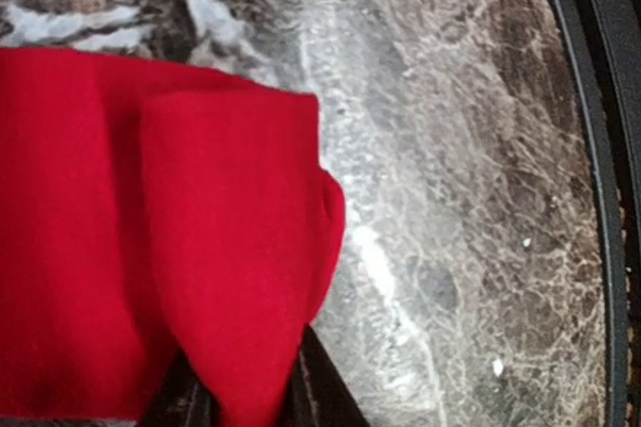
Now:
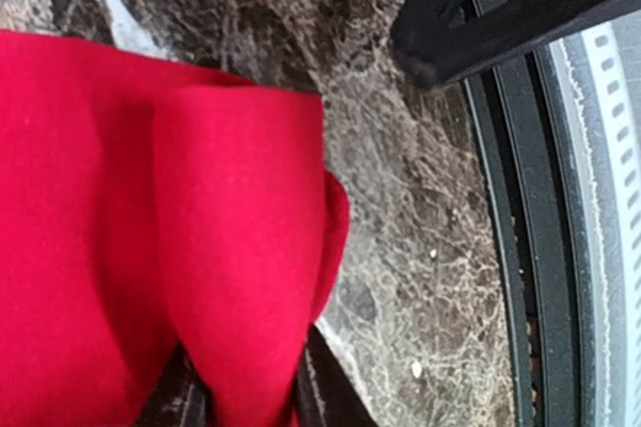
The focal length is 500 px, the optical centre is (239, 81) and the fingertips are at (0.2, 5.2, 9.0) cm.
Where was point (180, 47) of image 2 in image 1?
[258, 19]
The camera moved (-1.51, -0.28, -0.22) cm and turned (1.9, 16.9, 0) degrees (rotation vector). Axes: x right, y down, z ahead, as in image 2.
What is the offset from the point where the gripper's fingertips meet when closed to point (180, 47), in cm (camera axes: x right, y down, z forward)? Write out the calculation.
Same point in image 1: (258, 19)
Lens distortion: small
Corrected for the turn = (258, 19) rotated by (-1.9, -16.9, 0) degrees = (108, 34)
Disparity in x = 108 - 180 = -72 px
Pixels from centre = 108 - 239 = -131 px
Depth = (focal length · move right - pixels from centre · move ahead) / disparity = (500 · (-1.51) - (-131) · (-0.22)) / (-72) = (-755 - 28.82) / (-72) = -783.82 / (-72) = 10.9 cm
Right of the camera = (x - centre x) · depth / focal length = (180 - 239) · 10.9 / 500 = -1.3 cm
Down from the camera = (y - centre y) · depth / focal length = (47 - 81) · 10.9 / 500 = -0.7 cm
Offset = (right, down, depth) - fingertips = (-1.3, -0.7, 10.9) - (0.2, 5.2, 9.0) = (-1.5, -5.9, 1.9) cm
Between the fingers? no
